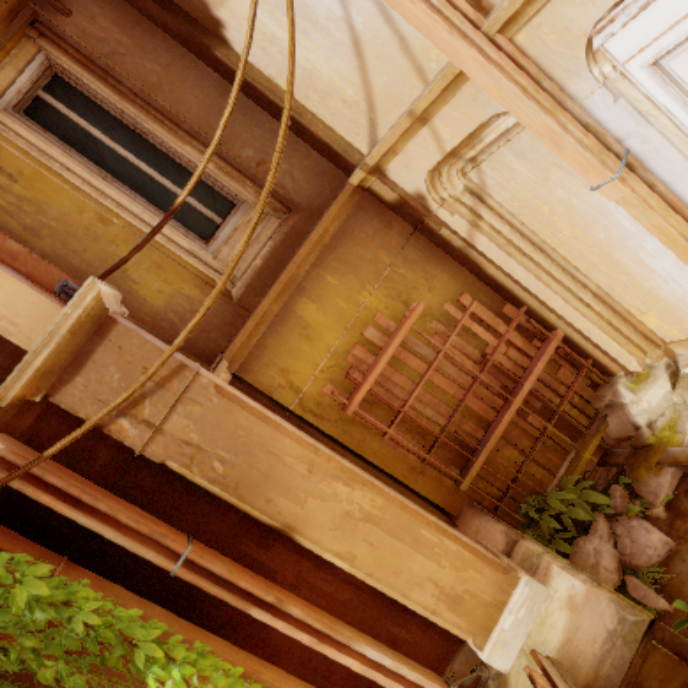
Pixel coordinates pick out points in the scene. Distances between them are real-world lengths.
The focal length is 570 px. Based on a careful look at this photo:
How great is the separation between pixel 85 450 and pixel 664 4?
5.02 m

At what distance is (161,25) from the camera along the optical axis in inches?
227

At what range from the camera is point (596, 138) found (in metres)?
4.13

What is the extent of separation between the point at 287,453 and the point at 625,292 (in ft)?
13.9

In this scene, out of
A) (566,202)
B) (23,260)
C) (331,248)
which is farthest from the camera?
(331,248)

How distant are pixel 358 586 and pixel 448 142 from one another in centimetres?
400

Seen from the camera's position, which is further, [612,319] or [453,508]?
[453,508]

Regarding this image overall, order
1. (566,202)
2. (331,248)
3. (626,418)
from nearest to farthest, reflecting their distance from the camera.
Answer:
(566,202) < (331,248) < (626,418)

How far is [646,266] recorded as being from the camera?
5652 millimetres

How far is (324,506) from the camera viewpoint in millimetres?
4495

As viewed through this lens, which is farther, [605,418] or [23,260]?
[605,418]

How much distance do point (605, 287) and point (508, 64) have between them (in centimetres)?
331

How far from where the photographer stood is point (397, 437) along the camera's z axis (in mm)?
6336

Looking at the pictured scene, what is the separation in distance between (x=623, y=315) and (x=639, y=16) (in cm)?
373

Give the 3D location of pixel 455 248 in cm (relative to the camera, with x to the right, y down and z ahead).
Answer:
(127, -109, 624)

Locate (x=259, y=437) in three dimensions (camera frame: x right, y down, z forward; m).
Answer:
(-0.61, 0.68, 4.36)

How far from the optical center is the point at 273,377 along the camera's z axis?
20.3 ft

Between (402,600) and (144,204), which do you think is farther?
(144,204)

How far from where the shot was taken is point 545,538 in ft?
21.2

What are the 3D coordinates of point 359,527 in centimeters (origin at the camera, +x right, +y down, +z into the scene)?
(14, 142, 457)

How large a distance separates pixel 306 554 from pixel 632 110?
432 cm

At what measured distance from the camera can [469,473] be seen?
6.52 meters

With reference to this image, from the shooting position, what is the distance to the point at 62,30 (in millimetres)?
5686
